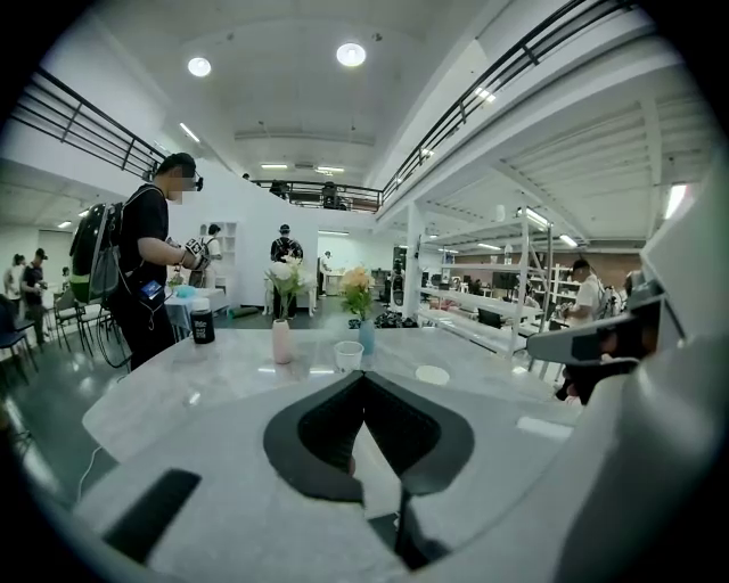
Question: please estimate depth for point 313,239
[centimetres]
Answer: The distance from the camera to point 313,239 is 365.0 cm.

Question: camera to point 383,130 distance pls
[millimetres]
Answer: The range from the camera to point 383,130 is 4068 mm.

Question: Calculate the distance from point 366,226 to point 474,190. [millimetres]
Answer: The distance from point 366,226 to point 474,190 is 3381 mm.

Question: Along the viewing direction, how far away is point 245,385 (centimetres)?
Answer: The depth of point 245,385 is 33.1 cm.

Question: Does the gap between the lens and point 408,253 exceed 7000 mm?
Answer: no

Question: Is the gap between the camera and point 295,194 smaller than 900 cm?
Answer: yes

